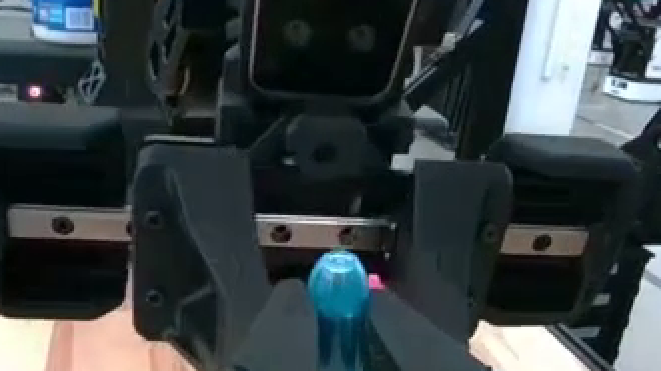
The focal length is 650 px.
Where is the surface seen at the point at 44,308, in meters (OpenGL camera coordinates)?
(-0.085, -0.037, -0.186)

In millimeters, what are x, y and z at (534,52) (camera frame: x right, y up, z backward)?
(1191, 780, -3917)

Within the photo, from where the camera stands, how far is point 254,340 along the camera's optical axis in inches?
3.26

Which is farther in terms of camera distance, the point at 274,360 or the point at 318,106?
the point at 318,106

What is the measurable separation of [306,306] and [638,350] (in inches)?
94.12

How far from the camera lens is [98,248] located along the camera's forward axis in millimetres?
187

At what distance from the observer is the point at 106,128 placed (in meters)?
0.171

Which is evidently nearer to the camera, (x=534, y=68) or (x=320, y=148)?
(x=320, y=148)

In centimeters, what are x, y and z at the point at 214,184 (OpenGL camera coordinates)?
(-2.9, 0.0, -16.1)

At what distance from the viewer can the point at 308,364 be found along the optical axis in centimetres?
7.6

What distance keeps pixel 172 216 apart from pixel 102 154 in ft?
0.090

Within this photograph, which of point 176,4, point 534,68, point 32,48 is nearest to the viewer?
point 176,4

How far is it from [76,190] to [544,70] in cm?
406.1

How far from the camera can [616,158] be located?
0.193 meters

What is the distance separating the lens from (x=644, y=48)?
504.1 cm

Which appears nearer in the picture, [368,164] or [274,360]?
[274,360]

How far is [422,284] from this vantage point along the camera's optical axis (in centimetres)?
15.8

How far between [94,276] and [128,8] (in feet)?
1.193

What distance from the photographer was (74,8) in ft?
2.703

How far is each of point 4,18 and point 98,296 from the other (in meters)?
0.890

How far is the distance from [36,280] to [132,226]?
4.7 centimetres

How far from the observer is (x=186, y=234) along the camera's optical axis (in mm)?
157

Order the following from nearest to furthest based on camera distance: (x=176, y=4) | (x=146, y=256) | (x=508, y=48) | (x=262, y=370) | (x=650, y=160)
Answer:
(x=262, y=370) < (x=146, y=256) < (x=176, y=4) < (x=508, y=48) < (x=650, y=160)
